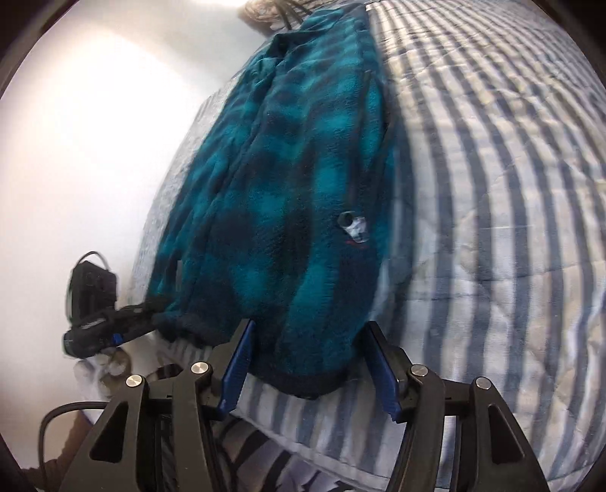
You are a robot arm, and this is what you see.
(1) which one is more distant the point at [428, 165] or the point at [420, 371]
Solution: the point at [428, 165]
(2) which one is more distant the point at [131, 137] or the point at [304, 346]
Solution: the point at [131, 137]
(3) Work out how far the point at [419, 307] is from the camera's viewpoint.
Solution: 10.7 centimetres
